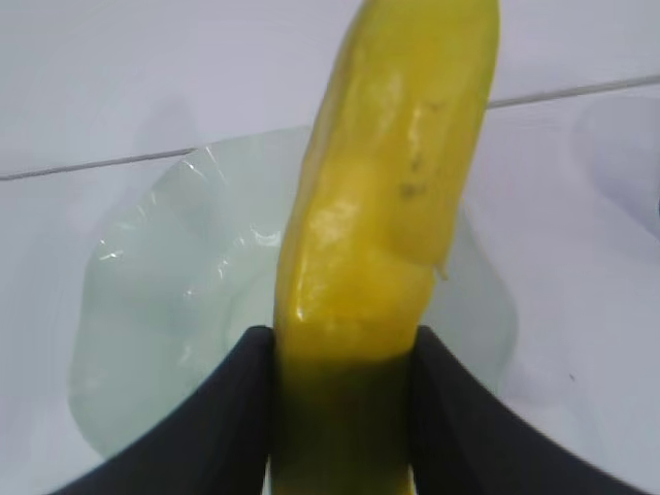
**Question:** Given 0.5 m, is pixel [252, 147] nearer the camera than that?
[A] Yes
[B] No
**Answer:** [A] Yes

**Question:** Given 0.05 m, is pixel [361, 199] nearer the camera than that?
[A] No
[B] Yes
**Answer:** [A] No

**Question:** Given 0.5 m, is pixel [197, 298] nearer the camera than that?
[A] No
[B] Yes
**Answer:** [B] Yes

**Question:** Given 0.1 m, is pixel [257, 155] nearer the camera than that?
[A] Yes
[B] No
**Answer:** [B] No

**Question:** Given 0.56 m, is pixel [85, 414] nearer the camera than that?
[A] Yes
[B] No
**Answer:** [A] Yes

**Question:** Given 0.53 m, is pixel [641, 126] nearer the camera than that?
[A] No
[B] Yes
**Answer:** [B] Yes

